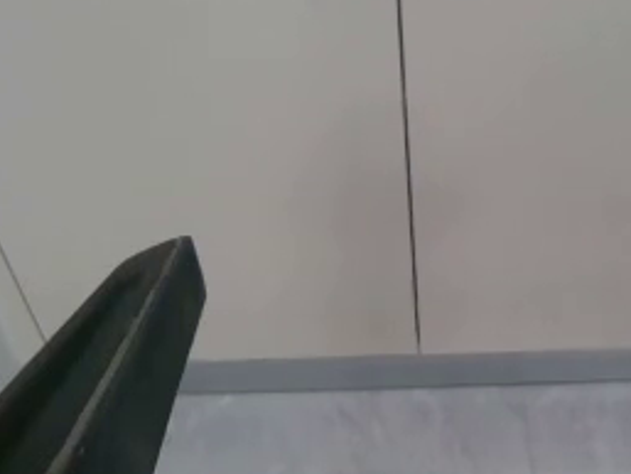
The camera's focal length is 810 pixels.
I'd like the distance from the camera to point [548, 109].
69.5 centimetres.

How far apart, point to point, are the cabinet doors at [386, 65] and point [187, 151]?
19.8 centimetres.

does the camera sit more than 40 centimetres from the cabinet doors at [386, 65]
Yes.

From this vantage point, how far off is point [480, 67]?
67.9 centimetres.

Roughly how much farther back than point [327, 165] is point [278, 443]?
20.3 centimetres.

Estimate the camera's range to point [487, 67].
67.8 centimetres.

